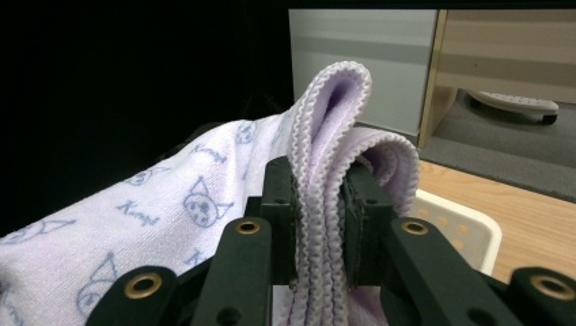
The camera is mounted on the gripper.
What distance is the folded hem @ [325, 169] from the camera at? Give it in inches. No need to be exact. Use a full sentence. Looking through the camera, the folded hem @ [325, 169] is about 4 in away.
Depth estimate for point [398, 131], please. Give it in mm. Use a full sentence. From the viewpoint of this photo, point [398, 131] is 1406 mm away.
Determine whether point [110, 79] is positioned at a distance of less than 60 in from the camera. yes
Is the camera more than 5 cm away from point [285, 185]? yes
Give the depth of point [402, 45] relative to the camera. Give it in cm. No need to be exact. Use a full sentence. From the lens, point [402, 45] is about 119 cm away.
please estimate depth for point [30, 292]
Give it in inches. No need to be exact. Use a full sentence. The distance between the lens and point [30, 292] is 5 in.
